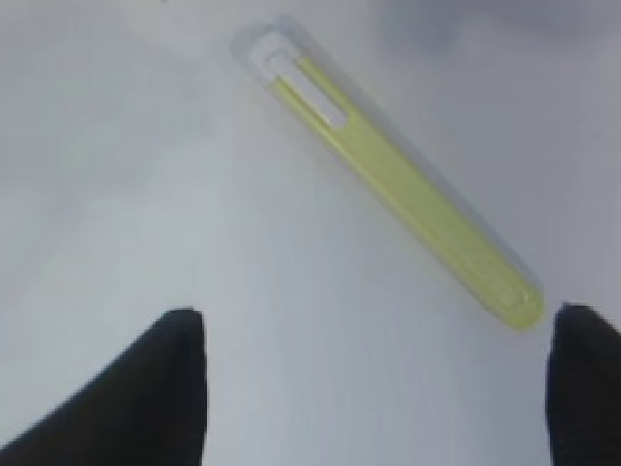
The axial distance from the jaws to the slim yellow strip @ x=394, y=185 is 127 mm.
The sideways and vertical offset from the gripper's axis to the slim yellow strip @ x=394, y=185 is 7 mm right and 24 mm down.
